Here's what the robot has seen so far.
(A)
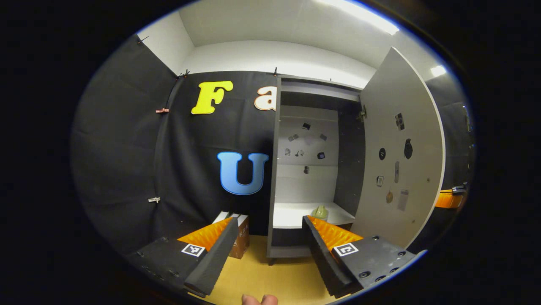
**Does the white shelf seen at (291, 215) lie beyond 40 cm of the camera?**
yes

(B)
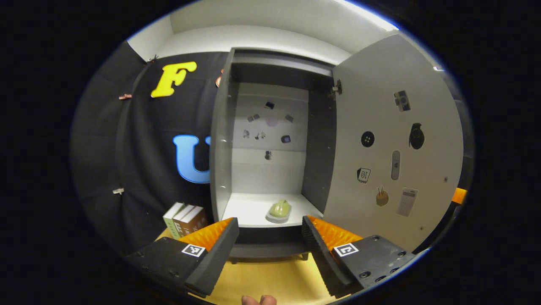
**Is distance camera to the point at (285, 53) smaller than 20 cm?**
no

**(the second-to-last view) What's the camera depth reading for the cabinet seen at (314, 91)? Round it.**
50 cm

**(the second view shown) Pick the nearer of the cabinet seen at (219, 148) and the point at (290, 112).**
the cabinet seen at (219, 148)

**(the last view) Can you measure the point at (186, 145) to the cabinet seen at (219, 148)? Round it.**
46 cm

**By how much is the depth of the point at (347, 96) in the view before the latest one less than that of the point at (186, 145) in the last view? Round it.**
19 cm

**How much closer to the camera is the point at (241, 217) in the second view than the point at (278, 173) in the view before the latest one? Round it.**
33 cm

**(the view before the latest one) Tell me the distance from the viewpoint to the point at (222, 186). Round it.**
84 cm

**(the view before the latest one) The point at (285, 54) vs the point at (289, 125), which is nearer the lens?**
the point at (289, 125)

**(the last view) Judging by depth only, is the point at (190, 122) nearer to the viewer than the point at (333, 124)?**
no

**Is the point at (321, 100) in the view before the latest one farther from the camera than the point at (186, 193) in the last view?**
no

